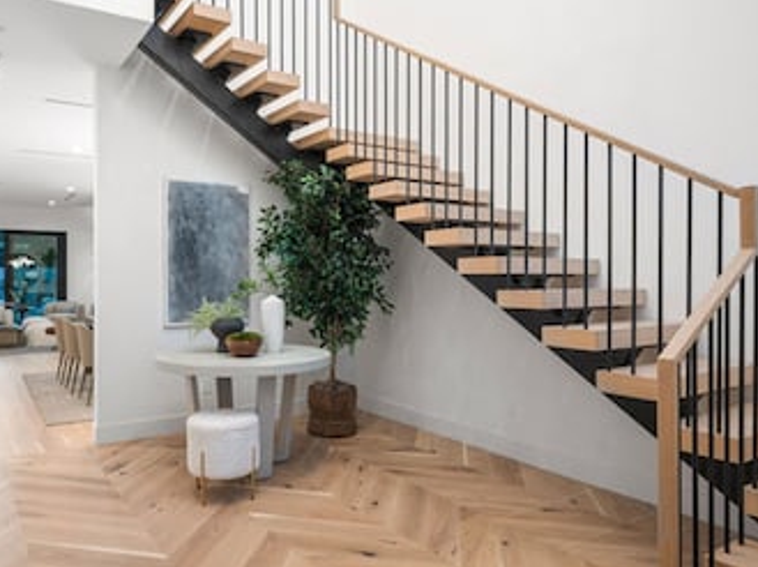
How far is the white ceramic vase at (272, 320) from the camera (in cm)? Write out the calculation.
Opposite edges: (272, 294), (272, 353)
Physical size ≈ 37.8 cm
Apparent size = 353 − 294 = 59 px
Focal length ≈ 660 px
Distance = focal length × physical size / apparent size = 660 × 37.8 / 59 = 422.8 cm
